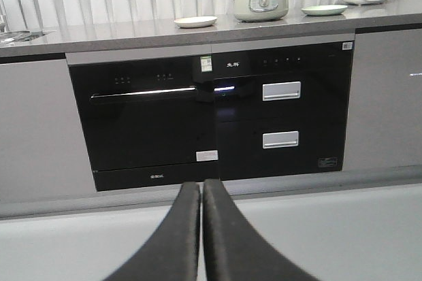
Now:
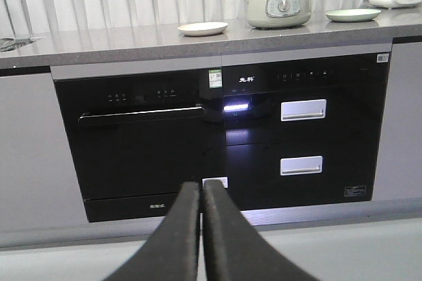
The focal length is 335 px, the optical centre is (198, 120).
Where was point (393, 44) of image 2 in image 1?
[355, 34]
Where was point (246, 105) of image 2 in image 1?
[232, 86]
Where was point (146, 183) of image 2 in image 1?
[147, 156]
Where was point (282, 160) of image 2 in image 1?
[264, 135]
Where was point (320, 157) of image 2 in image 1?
[297, 132]
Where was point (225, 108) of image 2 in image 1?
[215, 89]
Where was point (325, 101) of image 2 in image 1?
[299, 83]
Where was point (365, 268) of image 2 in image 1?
[335, 224]
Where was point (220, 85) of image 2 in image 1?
[210, 69]
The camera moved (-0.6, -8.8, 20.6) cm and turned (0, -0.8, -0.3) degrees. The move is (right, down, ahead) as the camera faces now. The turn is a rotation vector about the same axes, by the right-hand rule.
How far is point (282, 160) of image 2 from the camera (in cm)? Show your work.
Match in image 1: (264, 135)
Lens distortion: small
Corrected for the turn = (264, 135) rotated by (0, 0.8, 0.3) degrees = (269, 135)
Parallax in y = 135 - 160 = -25 px
Pixels from centre = 135 - 120 = 15 px
Depth = (focal length × move down - pixels from centre × move ahead) / parallax = (335 × (-8.8) - 15 × 20.6) / (-25) = (-2948 - 309) / (-25) = -3257 / (-25) = 130.3 cm
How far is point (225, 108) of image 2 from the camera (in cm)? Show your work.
Match in image 1: (215, 89)
Lens distortion: small
Corrected for the turn = (215, 89) rotated by (0, 0.8, 0.3) degrees = (220, 89)
Parallax in y = 89 - 108 = -19 px
Pixels from centre = 89 - 120 = -31 px
Depth = (focal length × move down - pixels from centre × move ahead) / parallax = (335 × (-8.8) - (-31) × 20.6) / (-19) = (-2948 - (-638.6)) / (-19) = -2309.4 / (-19) = 121.5 cm
